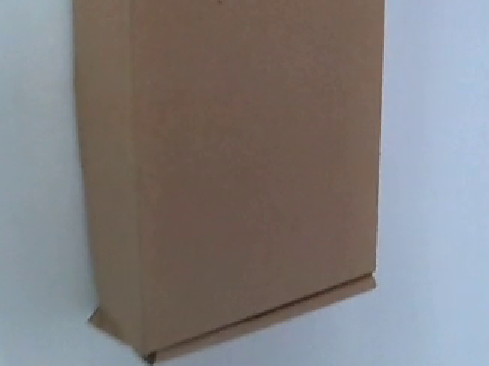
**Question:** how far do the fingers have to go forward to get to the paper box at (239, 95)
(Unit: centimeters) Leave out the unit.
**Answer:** 10

